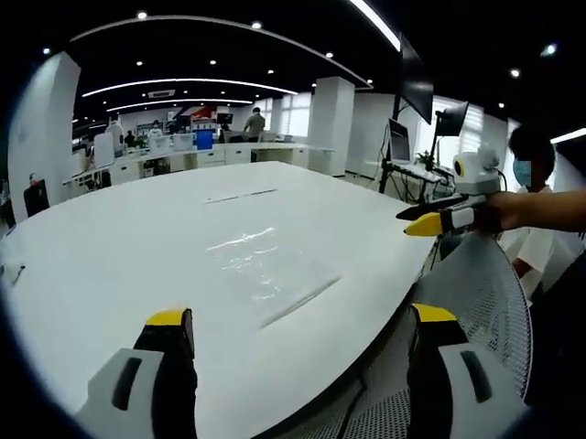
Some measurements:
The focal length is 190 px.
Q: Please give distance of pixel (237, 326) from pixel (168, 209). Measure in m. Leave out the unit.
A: 0.463
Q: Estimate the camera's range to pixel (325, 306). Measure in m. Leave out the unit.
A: 0.268
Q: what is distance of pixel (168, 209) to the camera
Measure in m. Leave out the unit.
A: 0.502
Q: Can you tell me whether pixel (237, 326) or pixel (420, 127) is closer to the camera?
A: pixel (237, 326)
